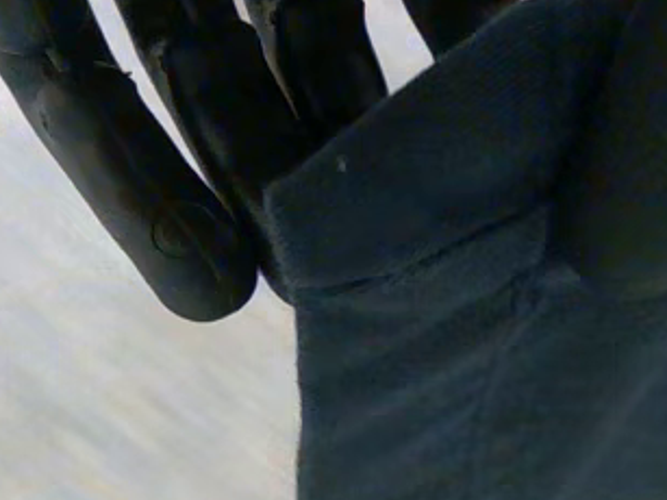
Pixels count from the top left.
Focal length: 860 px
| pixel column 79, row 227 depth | 59.3 cm |
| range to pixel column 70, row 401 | 59.1 cm |
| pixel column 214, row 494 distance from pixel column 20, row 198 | 24.3 cm |
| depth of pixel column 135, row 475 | 60.2 cm |
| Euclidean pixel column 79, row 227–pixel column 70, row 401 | 11.8 cm |
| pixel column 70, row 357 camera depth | 59.1 cm |
